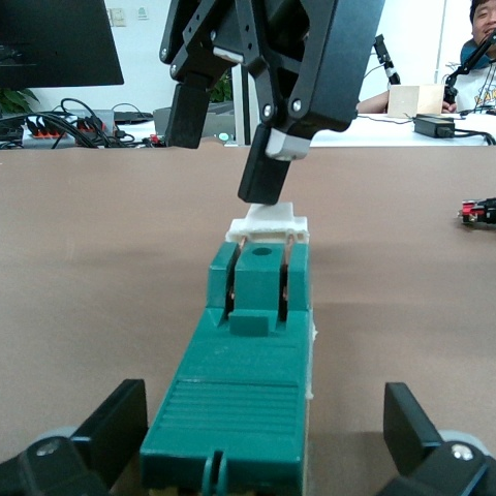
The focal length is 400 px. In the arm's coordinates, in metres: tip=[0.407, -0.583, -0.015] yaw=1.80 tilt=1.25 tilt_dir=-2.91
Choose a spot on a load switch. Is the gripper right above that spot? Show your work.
Load switch: at (252, 382)
Spot straight below the gripper: (266, 403)
Error right in the picture ≈ -0.001 m
Error up in the picture ≈ -0.028 m (measured parallel to the ground, though from here the point appears above the landing spot)
Picture right, in the arm's axes = (cos(yaw), sin(yaw)) = (cos(1.80), sin(1.80)) = (-0.227, 0.974)
Picture up, in the arm's axes = (-sin(yaw), cos(yaw)) = (-0.974, -0.227)
Move = error right · picture right + error up · picture up = -0.001 · (-0.227, 0.974) + (-0.028) · (-0.974, -0.227) = (0.027, 0.005) m
Target = tip + move = (0.407, -0.583) + (0.027, 0.005) = (0.434, -0.578) m
Length of the move = √(0.027² + 0.005²) = 0.027 m
Lined up (within 0.02 m)? 0.027 ≥ 0.02, so no
